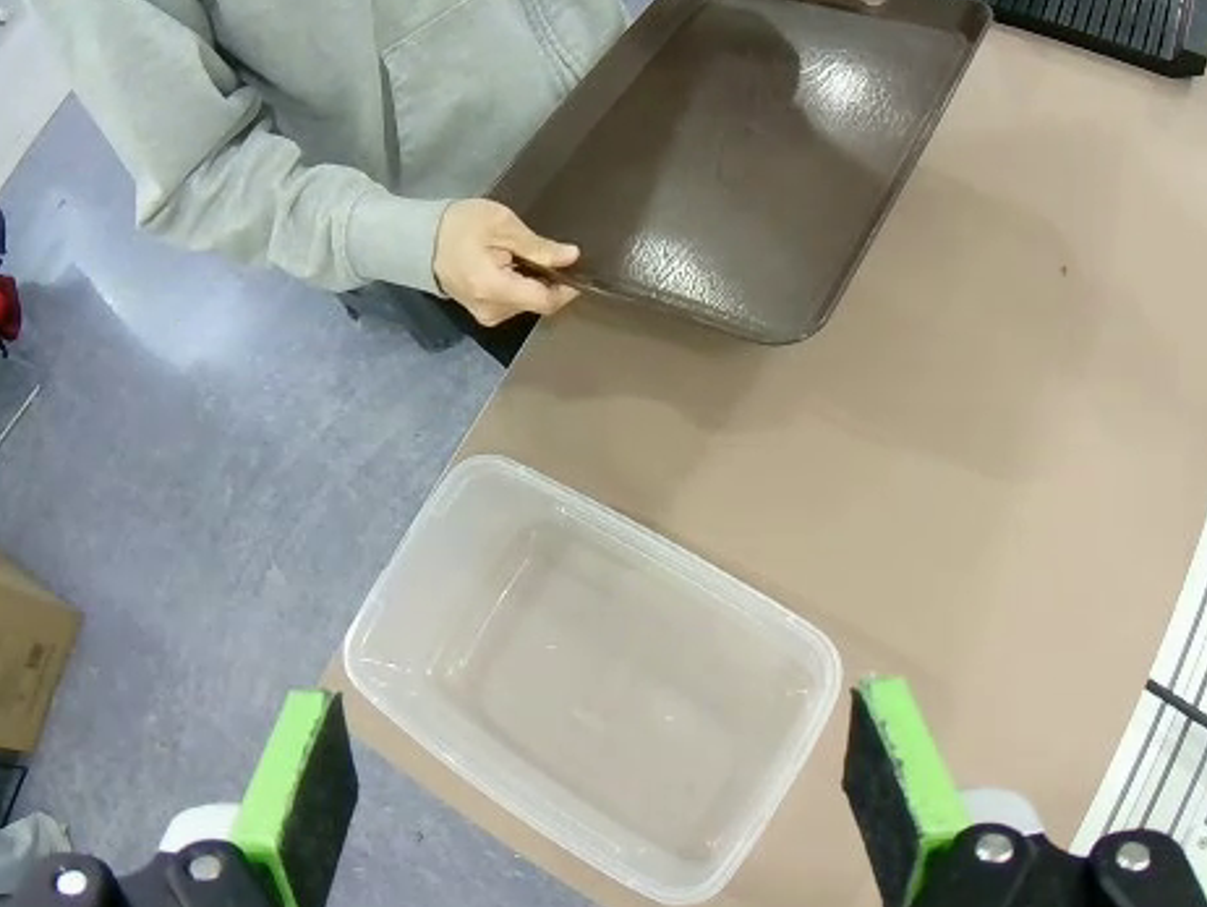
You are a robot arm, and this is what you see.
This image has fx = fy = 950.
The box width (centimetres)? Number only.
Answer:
21.8
